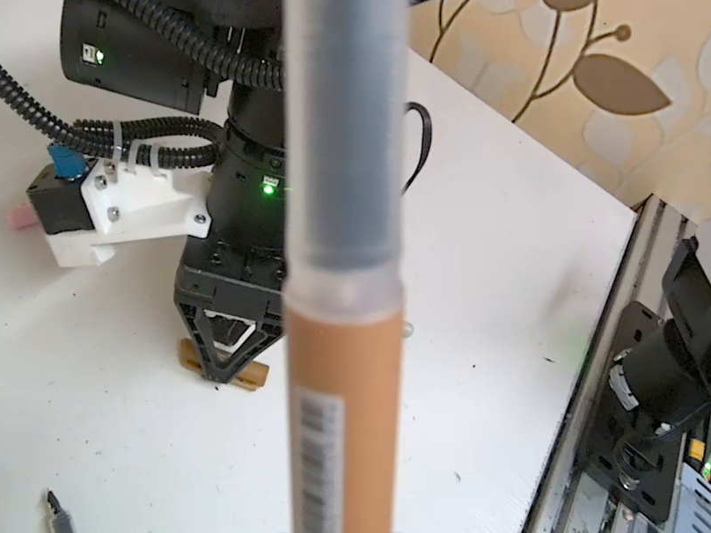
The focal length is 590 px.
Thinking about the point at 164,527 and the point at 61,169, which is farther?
the point at 164,527

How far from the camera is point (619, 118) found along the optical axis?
704 mm

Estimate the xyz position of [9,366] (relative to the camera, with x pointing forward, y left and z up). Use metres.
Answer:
(0.330, 0.196, -0.052)

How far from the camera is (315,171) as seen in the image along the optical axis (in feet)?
0.165

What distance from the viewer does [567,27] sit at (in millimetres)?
687

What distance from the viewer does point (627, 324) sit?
0.542 metres

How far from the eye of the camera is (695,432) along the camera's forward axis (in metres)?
0.494

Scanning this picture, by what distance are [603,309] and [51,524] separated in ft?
1.543

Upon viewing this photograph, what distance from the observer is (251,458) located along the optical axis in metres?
0.352

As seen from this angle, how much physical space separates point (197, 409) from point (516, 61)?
58.0cm

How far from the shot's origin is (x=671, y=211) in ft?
2.333

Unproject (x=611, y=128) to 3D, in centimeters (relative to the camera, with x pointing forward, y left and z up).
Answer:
(71.5, -30.9, 15.7)

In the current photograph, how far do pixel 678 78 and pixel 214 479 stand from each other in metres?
0.624

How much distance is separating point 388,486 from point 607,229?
638 millimetres

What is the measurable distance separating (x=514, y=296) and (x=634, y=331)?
0.387 feet

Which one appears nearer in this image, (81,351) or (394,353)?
(394,353)

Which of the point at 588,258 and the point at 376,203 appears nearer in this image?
the point at 376,203

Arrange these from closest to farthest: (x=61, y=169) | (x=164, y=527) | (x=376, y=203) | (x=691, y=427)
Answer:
(x=376, y=203), (x=61, y=169), (x=164, y=527), (x=691, y=427)

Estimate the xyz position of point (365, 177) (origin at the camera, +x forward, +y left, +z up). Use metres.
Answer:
(0.050, -0.001, 0.007)

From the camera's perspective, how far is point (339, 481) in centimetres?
6.0

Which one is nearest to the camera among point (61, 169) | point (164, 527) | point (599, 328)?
point (61, 169)

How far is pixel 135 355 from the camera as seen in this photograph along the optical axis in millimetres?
362

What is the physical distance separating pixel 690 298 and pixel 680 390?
7.1cm
